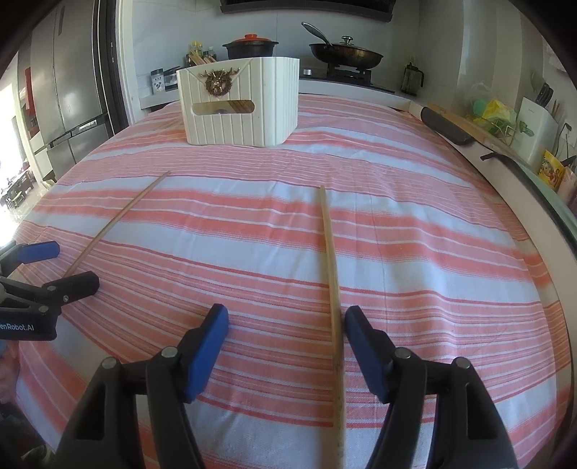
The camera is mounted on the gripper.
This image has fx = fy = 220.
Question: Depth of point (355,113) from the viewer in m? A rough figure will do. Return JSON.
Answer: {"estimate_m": 0.44}

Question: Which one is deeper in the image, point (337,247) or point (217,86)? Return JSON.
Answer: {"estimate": "point (217,86)"}

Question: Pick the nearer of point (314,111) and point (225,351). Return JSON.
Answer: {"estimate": "point (225,351)"}

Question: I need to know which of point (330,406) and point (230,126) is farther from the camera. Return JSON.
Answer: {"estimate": "point (230,126)"}

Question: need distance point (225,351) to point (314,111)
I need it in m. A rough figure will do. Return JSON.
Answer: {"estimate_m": 0.48}

